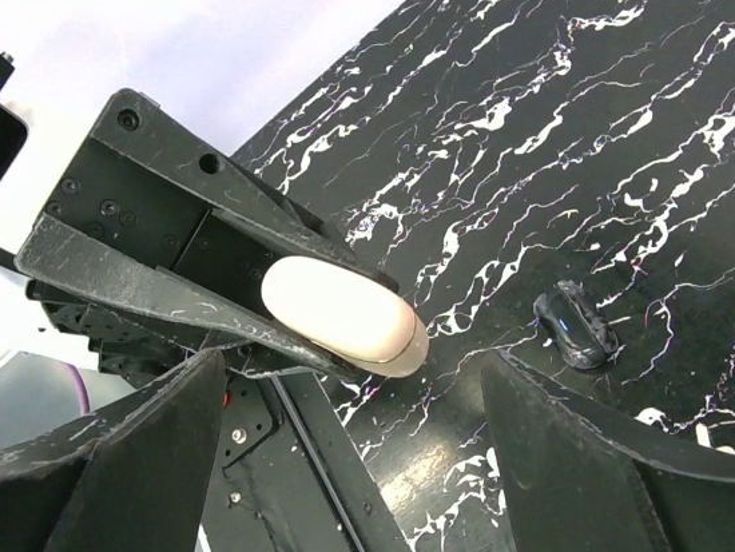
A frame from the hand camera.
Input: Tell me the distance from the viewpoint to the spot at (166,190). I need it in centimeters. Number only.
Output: 20.2
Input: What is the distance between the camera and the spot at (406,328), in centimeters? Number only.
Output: 14.9
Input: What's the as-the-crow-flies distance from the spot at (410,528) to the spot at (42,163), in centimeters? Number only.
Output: 34.6
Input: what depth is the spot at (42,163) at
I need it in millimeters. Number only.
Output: 192
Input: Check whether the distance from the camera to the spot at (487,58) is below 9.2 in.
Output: nope
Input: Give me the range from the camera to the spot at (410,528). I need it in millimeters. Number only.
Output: 394
